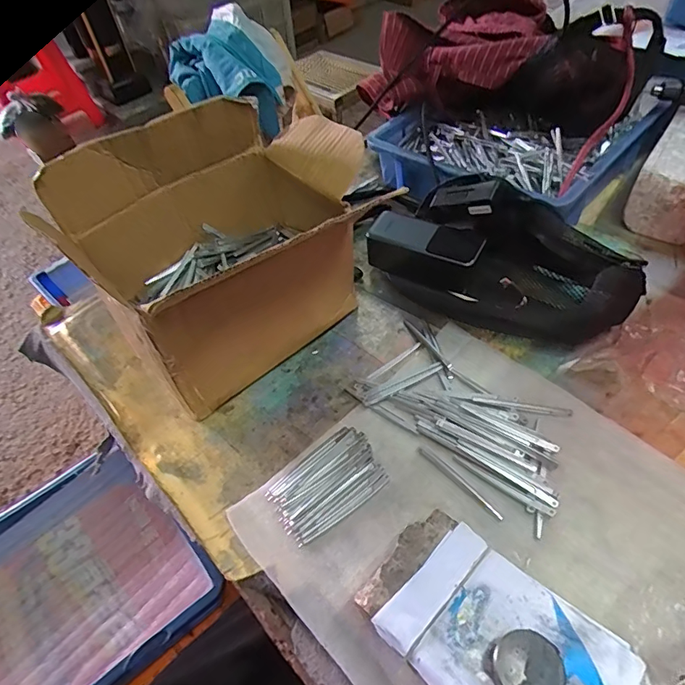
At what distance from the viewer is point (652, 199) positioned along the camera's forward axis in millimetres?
539

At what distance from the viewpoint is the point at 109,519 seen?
68.9 centimetres

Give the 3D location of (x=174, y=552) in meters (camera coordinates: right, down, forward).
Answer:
(-0.229, 0.285, 0.658)

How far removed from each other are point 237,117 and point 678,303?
1.608 feet

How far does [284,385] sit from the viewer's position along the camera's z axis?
49.8cm

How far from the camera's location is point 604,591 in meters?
0.347

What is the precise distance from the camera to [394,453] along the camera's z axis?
17.08 inches

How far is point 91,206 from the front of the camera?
1.532ft

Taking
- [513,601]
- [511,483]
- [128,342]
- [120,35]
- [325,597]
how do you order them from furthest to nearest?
[120,35] > [128,342] > [511,483] > [325,597] > [513,601]

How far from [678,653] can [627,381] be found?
219 millimetres

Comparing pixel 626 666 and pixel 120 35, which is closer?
pixel 626 666

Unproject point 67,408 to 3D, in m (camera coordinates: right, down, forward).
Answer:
(-0.627, 0.149, 1.103)

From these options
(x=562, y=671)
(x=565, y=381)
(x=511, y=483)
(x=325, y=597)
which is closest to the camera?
(x=562, y=671)

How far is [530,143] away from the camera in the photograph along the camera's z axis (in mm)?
583

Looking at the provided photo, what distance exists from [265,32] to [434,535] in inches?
38.36

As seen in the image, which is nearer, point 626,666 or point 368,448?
point 626,666

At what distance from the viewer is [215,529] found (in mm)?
404

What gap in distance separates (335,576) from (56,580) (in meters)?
0.478

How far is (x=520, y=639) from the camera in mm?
286

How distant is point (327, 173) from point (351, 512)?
30.1 centimetres

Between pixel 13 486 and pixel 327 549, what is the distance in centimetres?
94.0

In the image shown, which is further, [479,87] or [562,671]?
[479,87]

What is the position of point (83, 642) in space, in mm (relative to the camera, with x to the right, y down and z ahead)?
(-315, 365, 588)
